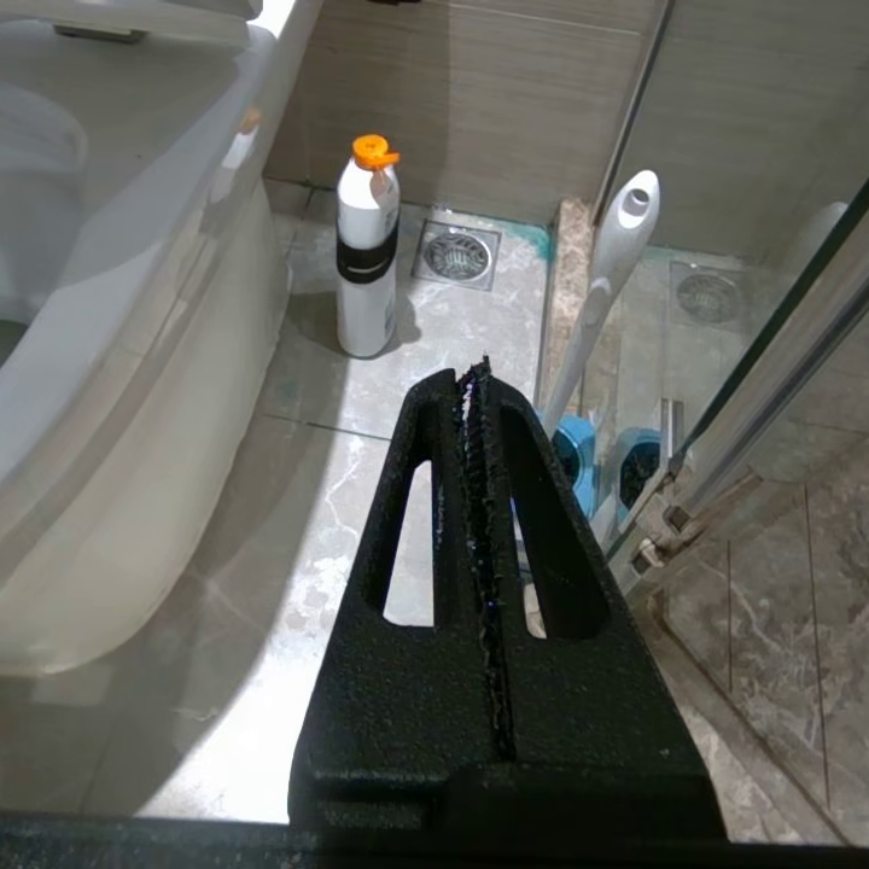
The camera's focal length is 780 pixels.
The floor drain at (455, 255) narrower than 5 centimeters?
no

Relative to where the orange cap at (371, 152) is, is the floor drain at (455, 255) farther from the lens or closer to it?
farther

